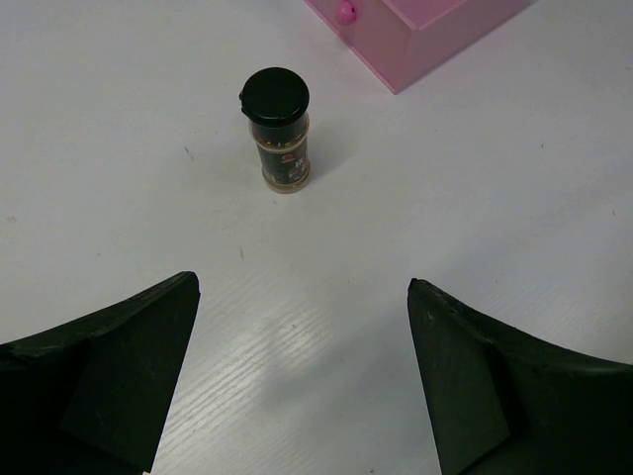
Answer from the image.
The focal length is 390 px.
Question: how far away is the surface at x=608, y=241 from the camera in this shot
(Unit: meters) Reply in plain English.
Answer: Measured from the camera, the surface at x=608, y=241 is 0.309 meters away.

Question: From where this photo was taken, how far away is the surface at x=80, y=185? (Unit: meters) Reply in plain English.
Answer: From where the picture was taken, the surface at x=80, y=185 is about 0.322 meters away.

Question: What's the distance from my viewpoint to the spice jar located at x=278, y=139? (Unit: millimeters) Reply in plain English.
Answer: The spice jar located at x=278, y=139 appears at a camera distance of 241 millimeters.

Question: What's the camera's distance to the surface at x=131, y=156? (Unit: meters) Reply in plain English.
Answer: The camera sees the surface at x=131, y=156 at a depth of 0.329 meters.

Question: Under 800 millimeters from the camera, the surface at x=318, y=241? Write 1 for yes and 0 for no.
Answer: 1

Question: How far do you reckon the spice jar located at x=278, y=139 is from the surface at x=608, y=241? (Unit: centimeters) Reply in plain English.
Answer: Straight-line distance, the spice jar located at x=278, y=139 to the surface at x=608, y=241: 27.5 centimeters.

